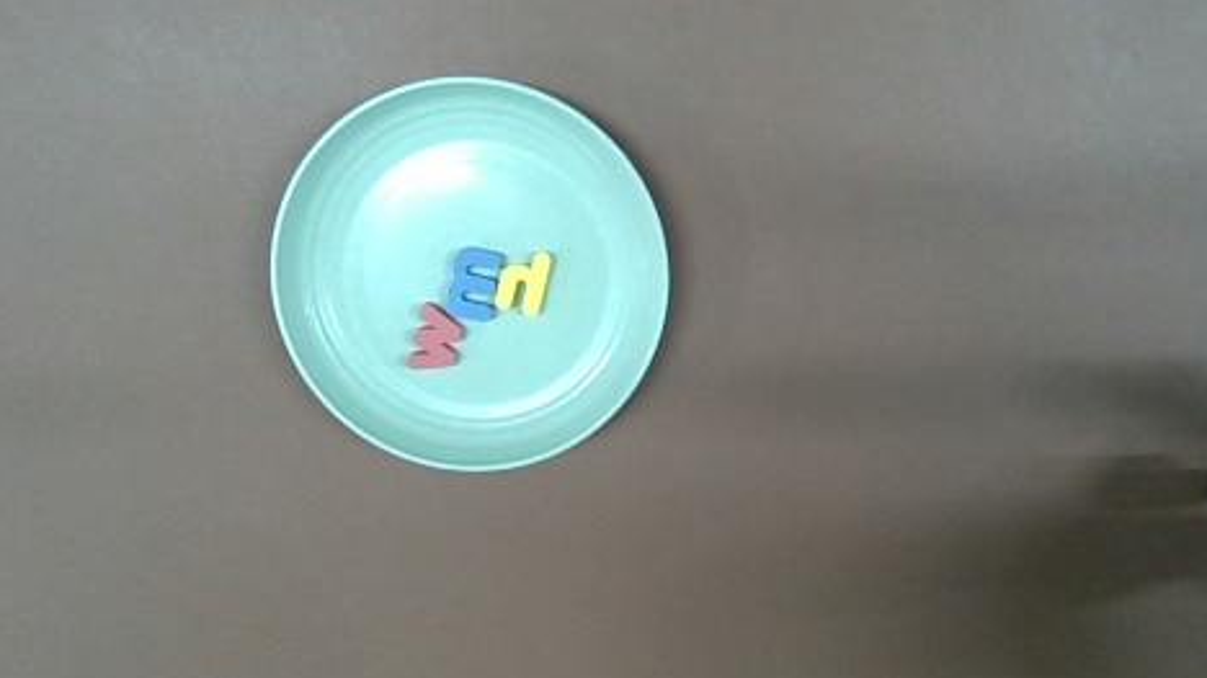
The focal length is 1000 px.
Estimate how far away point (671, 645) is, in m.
0.581
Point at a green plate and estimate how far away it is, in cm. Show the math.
Location: (535, 346)
Endpoints: (272, 274), (666, 274)
Apparent span = 666 - 272 = 394 px
Physical span ≈ 19.8 cm
Distance = focal length · physical span / apparent span = 1000 · 19.8 / 394 = 50.3 cm
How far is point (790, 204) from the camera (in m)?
0.520
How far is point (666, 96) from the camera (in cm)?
50.6
